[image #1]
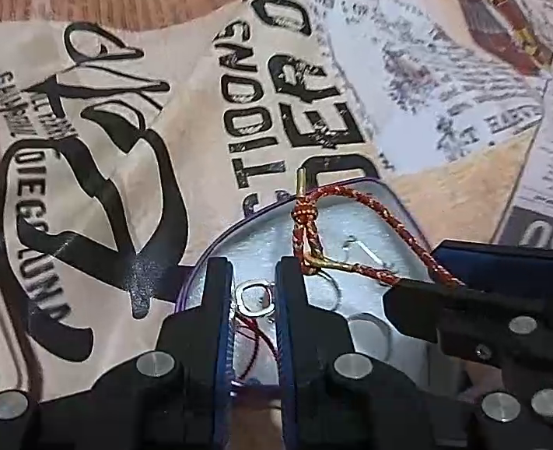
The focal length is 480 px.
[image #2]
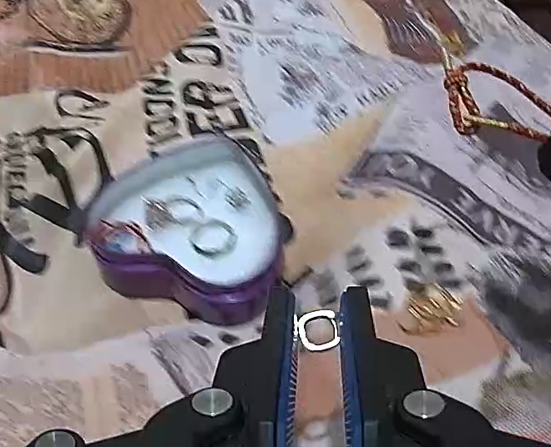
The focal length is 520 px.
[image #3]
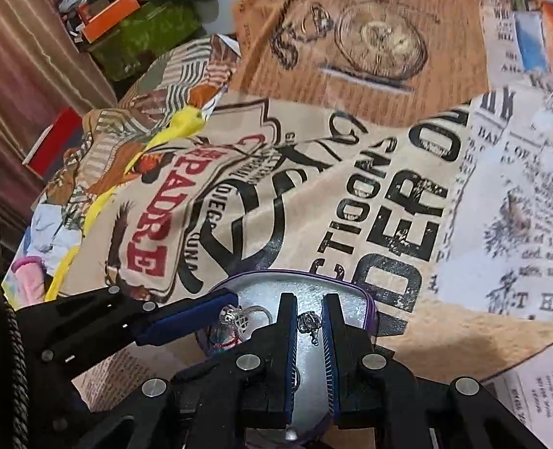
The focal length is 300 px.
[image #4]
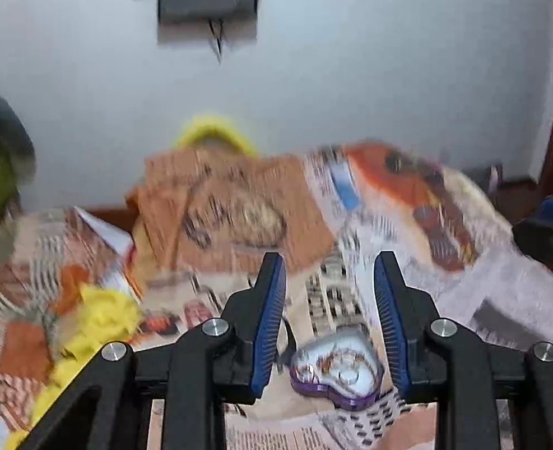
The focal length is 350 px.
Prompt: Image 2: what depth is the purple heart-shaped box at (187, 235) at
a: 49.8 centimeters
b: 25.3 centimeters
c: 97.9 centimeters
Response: b

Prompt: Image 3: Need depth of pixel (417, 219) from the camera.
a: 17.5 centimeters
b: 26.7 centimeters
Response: a

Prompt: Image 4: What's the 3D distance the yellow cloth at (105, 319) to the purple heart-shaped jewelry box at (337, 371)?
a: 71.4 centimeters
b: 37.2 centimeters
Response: b

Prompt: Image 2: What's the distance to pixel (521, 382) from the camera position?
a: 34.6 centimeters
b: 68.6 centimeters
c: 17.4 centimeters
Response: c

